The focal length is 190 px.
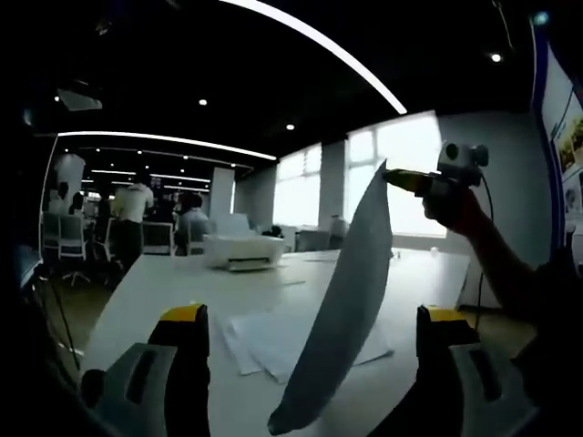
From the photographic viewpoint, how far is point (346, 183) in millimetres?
3269

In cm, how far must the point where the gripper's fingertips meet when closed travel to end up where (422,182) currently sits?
20.5

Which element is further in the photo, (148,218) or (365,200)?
(148,218)

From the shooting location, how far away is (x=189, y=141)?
3.255m

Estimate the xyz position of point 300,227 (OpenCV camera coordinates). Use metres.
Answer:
(-0.181, 0.169, 4.175)

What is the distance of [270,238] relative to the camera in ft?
3.316

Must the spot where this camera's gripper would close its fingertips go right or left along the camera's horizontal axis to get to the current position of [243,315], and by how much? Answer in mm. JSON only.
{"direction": "left", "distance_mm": 161}

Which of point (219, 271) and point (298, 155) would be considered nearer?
point (219, 271)

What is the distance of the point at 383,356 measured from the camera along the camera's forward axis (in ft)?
0.894

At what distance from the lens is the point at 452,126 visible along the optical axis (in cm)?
176.4

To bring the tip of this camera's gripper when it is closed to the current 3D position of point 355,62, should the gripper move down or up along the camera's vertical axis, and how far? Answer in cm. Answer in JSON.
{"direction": "up", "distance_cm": 154.8}

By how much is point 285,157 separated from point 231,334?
4.854 metres

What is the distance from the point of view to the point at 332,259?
50.88 inches

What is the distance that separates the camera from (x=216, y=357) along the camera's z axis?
0.241 metres

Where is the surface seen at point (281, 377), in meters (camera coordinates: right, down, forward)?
(-0.042, 0.247, 0.223)

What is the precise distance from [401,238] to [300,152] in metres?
3.073

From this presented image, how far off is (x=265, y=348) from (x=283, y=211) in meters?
4.502

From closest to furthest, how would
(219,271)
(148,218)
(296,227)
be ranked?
(219,271) < (148,218) < (296,227)

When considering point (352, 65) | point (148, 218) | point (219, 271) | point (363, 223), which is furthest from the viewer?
point (148, 218)

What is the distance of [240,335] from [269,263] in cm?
68.2

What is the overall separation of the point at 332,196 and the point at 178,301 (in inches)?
127.59

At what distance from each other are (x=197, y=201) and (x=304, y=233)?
64.38 inches

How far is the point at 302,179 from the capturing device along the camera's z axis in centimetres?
425.2

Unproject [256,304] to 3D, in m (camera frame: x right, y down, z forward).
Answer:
(-0.150, 0.245, 0.500)

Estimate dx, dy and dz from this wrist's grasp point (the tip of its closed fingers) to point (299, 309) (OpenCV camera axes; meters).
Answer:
(-0.023, 0.201, 0.367)

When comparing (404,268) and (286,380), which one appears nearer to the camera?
(286,380)

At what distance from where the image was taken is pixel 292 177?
4.563 metres
